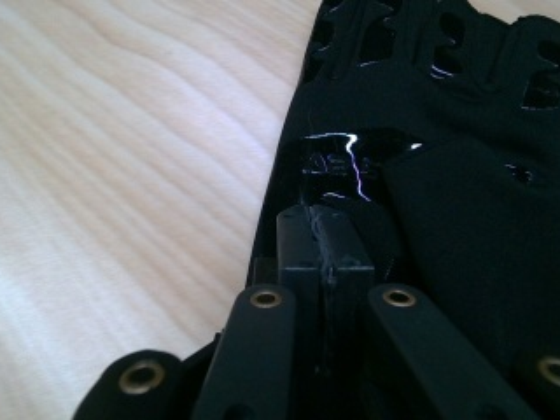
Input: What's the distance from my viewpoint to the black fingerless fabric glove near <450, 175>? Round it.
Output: around 0.11 meters
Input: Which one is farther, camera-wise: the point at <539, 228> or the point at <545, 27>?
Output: the point at <545, 27>
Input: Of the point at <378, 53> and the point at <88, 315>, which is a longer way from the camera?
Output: the point at <378, 53>
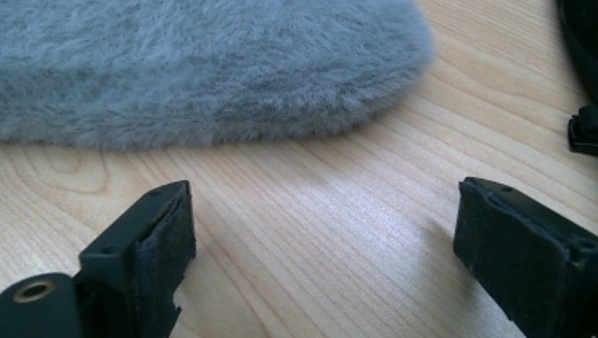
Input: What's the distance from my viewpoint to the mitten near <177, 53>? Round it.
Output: around 0.10 meters
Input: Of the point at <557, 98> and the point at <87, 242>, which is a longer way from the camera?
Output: the point at <557, 98>
